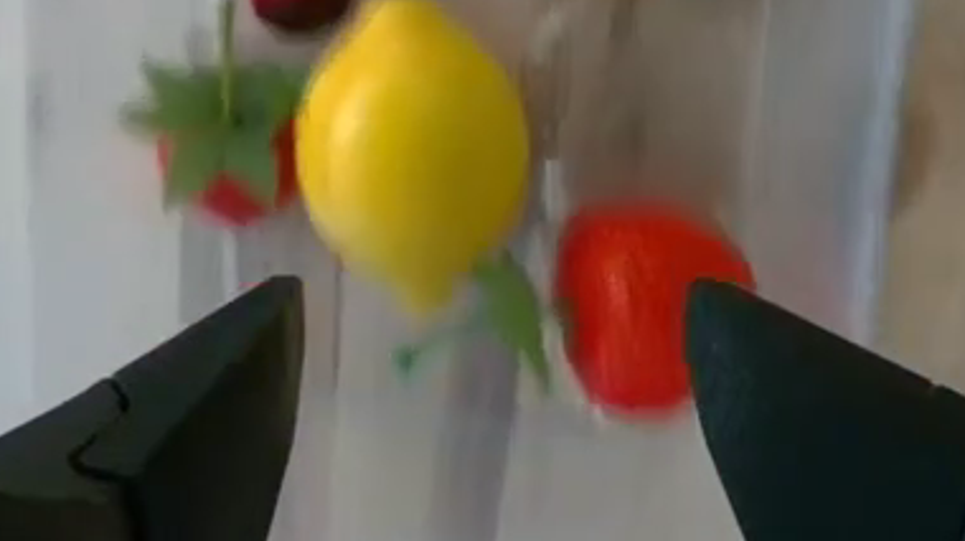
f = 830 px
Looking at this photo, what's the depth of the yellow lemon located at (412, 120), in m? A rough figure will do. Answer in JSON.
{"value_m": 0.14}
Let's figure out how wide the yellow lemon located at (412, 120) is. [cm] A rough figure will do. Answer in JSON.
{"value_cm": 5}
